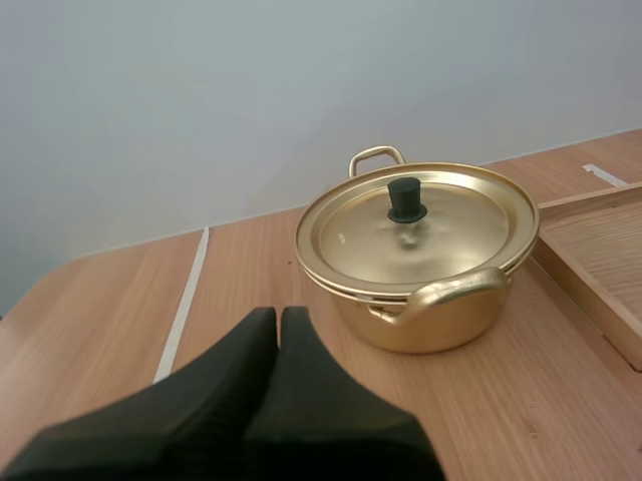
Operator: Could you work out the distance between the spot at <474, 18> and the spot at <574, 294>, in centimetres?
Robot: The distance is about 29.7 centimetres.
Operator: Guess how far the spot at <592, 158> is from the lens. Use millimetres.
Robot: Estimated at 444 millimetres.
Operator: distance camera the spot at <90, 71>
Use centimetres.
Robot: Around 39.4 centimetres.
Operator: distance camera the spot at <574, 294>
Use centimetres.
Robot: Looks like 27.7 centimetres.
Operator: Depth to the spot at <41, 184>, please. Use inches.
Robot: The camera is 17.8 inches from the spot at <41, 184>.
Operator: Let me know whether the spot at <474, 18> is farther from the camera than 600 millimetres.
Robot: no
